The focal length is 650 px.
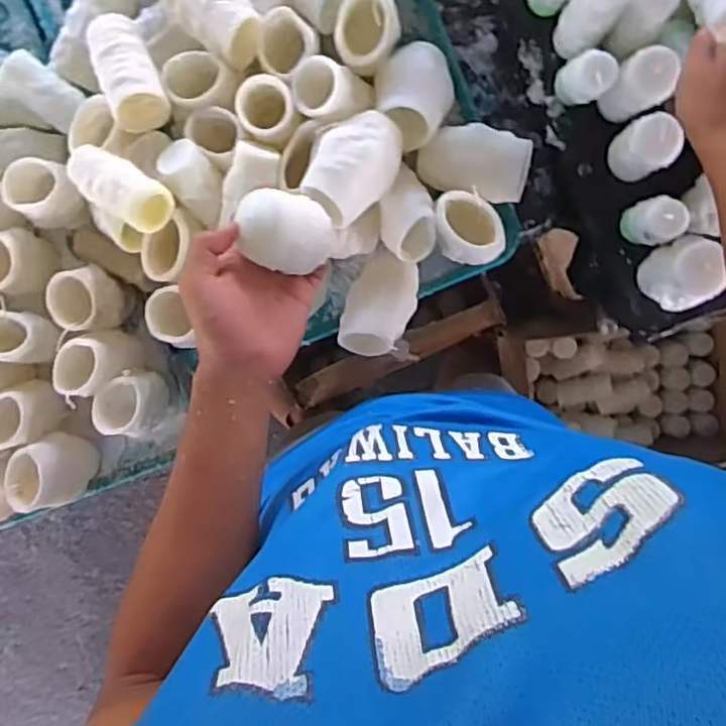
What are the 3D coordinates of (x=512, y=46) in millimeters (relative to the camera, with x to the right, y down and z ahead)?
(167, -352, 720)

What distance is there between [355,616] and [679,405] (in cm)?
118.0

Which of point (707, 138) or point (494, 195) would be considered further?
point (494, 195)

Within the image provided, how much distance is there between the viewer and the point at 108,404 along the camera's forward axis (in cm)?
74.1

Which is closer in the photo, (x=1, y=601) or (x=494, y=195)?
(x=494, y=195)

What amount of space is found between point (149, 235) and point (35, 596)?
1.319m

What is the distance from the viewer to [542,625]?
0.932 feet

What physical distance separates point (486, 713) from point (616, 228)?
1.894 feet

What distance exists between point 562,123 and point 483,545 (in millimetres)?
506

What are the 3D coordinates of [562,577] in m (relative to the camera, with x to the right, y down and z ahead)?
(0.095, 0.102, 0.308)

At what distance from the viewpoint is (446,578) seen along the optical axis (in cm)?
35.9

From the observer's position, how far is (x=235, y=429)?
0.471 metres

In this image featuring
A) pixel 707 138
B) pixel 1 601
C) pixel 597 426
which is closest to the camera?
pixel 707 138

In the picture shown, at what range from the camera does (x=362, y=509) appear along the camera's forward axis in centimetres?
41.8

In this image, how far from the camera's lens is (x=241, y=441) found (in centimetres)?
47.2

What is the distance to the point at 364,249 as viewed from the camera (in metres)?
0.717

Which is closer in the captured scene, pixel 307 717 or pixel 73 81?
pixel 307 717

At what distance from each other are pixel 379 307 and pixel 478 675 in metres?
0.483

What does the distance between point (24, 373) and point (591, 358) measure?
0.965 m

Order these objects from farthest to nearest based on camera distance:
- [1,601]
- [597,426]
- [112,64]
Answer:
[1,601] > [597,426] > [112,64]

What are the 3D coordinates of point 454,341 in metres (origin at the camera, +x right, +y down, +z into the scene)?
(0.178, -0.042, 1.259)

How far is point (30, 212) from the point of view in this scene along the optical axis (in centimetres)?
72.5

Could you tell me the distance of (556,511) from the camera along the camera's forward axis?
35.5 cm
